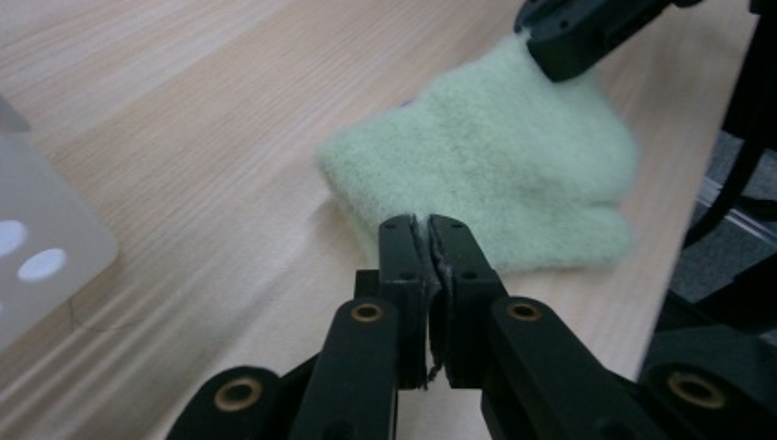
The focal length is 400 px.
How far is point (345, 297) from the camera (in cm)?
12.1
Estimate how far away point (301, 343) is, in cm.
11.3
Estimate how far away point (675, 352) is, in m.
0.208
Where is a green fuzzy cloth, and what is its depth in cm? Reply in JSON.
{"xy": [503, 154], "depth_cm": 12.4}
